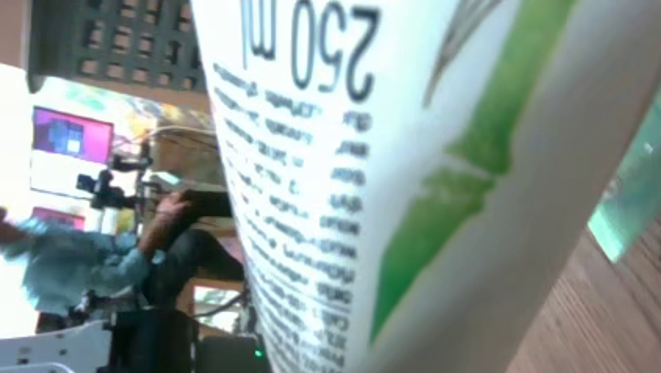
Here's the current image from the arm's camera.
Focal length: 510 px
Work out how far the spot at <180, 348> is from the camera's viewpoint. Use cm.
approx. 46.5 centimeters

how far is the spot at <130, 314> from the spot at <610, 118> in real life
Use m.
approx. 0.505 meters

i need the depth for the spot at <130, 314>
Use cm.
approx. 48.4 centimeters

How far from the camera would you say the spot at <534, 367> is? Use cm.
approx. 24.7 centimeters

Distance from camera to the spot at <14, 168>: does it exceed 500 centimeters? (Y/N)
N

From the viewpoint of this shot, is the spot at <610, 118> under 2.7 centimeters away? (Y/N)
N

